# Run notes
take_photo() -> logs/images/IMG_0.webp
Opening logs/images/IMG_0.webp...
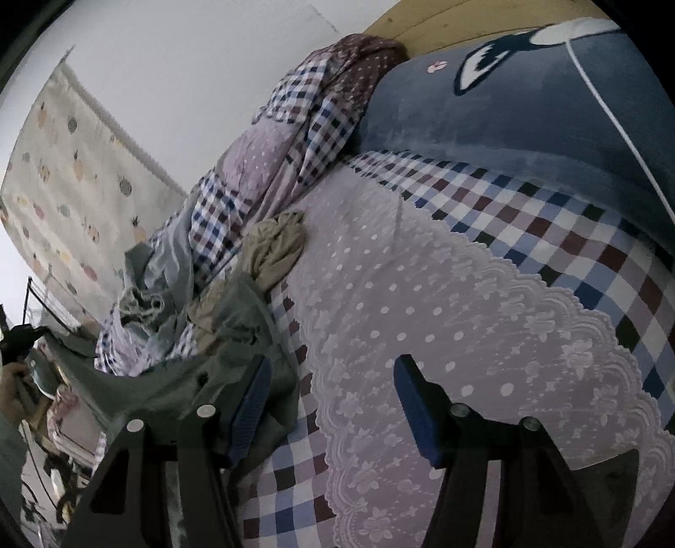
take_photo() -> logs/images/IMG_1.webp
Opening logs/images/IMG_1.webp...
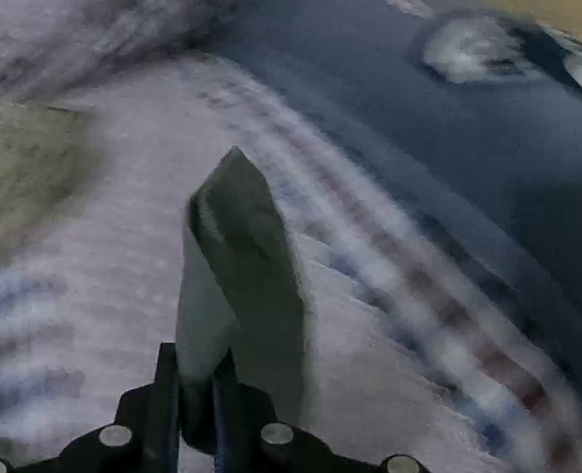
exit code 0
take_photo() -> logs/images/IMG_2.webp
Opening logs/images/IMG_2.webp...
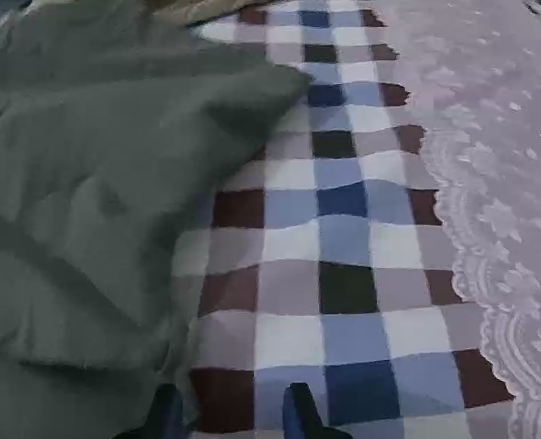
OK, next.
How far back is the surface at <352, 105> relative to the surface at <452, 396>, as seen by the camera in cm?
12.6 centimeters
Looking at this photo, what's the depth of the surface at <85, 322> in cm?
13.8 centimeters
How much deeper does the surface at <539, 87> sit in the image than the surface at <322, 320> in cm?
13.7 centimeters
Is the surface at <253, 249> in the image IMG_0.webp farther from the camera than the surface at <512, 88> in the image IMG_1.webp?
yes
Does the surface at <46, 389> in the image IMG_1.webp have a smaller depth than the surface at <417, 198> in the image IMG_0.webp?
yes
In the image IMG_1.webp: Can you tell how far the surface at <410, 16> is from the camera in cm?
43.2 centimeters
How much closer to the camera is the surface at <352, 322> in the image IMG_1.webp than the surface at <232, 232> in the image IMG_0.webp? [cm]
39.1 centimeters
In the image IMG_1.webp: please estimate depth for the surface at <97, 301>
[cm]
29.4 centimeters
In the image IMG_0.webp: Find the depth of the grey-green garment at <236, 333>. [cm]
39.8 centimeters
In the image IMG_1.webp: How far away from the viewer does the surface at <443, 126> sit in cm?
35.1 centimeters
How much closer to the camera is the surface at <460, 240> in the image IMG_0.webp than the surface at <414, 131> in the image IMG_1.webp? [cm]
10.3 centimeters
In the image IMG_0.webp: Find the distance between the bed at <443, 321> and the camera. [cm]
22.7 centimeters
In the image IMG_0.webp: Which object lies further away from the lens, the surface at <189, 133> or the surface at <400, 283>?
the surface at <189, 133>
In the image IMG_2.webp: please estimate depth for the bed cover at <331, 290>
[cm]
17.1 centimeters
